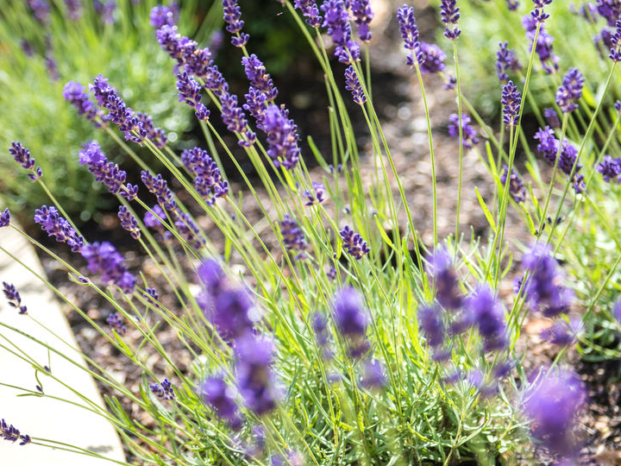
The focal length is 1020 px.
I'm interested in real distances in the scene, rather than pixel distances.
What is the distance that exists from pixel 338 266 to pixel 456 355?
324 millimetres

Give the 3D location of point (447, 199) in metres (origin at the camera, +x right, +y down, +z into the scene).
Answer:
(0.42, -0.10, 3.22)

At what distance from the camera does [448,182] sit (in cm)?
337

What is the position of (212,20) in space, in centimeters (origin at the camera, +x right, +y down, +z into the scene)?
(-37, -81, 386)

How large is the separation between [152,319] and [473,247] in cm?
110

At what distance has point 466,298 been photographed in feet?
6.03

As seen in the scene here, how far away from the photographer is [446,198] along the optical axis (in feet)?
10.6

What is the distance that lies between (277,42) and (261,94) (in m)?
2.22

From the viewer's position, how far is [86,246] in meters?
1.61

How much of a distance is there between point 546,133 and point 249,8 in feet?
6.85

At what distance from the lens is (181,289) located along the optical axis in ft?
7.59

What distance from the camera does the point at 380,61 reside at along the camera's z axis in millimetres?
4271

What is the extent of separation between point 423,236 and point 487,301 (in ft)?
5.93

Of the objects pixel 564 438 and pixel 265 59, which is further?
pixel 265 59

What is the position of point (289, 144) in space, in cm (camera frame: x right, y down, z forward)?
(-3, -14, 166)

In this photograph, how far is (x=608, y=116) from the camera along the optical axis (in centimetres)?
317

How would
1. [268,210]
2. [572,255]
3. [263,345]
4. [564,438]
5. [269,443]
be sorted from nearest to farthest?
[564,438] < [263,345] < [269,443] < [572,255] < [268,210]

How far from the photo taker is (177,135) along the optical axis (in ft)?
10.8

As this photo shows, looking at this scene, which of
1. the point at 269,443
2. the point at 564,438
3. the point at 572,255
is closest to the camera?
the point at 564,438

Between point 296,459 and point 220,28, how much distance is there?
237 cm

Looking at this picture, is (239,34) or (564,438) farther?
(239,34)

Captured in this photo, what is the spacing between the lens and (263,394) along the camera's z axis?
1.25 metres

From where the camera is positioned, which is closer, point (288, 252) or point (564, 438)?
point (564, 438)
